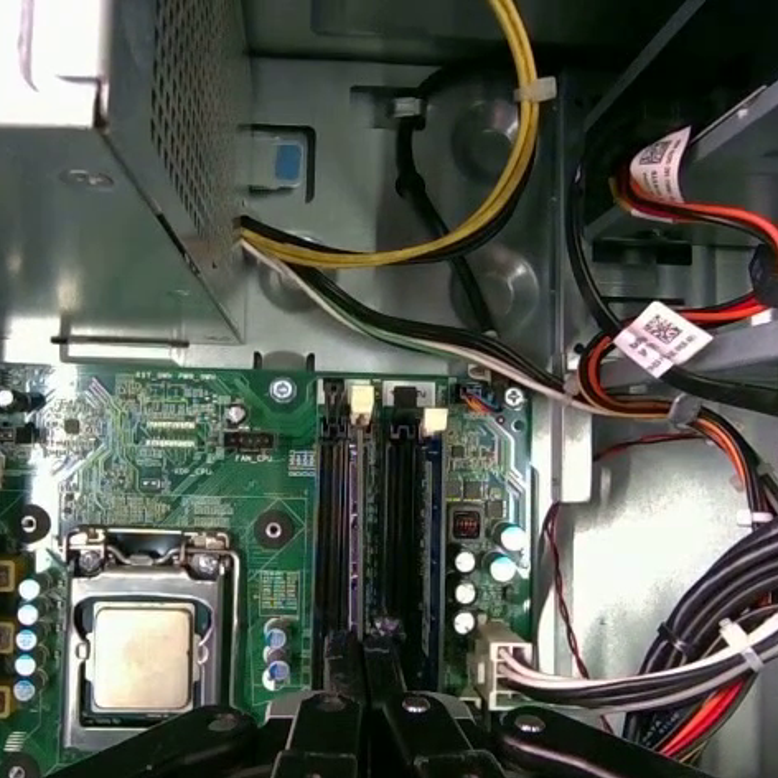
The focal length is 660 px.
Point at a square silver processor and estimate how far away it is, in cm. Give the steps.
Location: (142, 663)
Endpoints: (140, 602), (140, 712)
Span in the image = 712 - 602 = 110 px
True span ~ 3.3 cm
Depth = focal length * true span / span in the image = 660 * 3.3 / 110 = 19.8 cm
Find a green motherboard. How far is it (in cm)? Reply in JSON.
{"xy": [17, 528], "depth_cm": 20.2}
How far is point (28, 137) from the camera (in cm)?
6.8
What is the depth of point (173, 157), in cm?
9.9
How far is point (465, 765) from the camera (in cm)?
8.2
